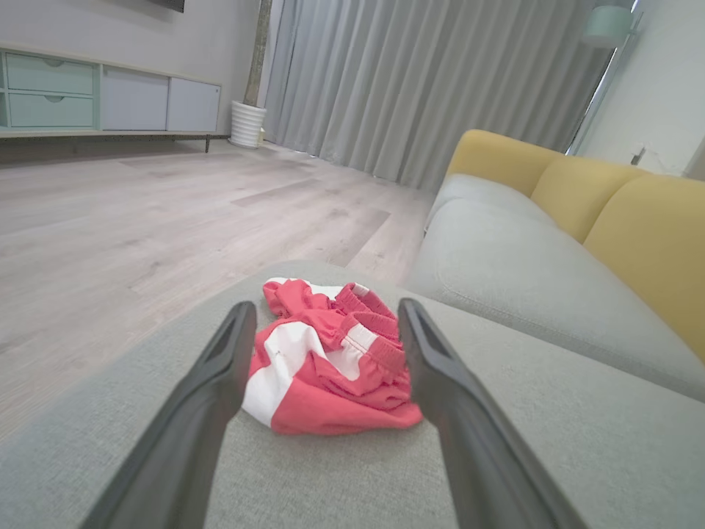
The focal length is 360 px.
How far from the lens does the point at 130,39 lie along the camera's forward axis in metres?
2.135

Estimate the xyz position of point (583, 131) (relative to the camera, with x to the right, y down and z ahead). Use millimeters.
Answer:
(1969, -1134, 3218)

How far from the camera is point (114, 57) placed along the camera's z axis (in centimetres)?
208.1

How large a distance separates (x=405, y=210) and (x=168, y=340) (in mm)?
2530

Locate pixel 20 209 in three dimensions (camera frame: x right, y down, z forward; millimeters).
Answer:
(-1195, -204, 1183)

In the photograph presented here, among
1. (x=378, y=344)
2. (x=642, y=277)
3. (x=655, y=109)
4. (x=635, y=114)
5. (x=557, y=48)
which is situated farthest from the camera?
(x=557, y=48)

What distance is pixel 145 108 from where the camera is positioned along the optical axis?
2.019 m

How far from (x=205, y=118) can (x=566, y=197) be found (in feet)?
7.667

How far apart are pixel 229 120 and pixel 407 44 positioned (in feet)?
5.944

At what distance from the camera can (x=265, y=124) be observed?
4031 millimetres

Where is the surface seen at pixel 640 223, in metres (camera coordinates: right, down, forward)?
(0.931, -0.131, 1.212)

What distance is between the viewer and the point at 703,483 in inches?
12.00

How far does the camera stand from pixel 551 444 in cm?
30.4

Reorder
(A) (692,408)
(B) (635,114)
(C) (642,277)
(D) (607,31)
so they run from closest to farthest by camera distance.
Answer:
1. (A) (692,408)
2. (C) (642,277)
3. (B) (635,114)
4. (D) (607,31)

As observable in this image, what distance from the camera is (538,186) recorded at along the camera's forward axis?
262.1cm

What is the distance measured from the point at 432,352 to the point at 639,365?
0.737 meters

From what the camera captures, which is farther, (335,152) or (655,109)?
(335,152)

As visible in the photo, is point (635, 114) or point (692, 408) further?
point (635, 114)

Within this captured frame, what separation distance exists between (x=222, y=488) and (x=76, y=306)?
2.881 feet

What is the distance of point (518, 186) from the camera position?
275.2cm

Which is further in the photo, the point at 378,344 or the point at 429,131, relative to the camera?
the point at 429,131

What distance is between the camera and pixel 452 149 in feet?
12.018

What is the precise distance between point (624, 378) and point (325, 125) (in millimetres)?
3834
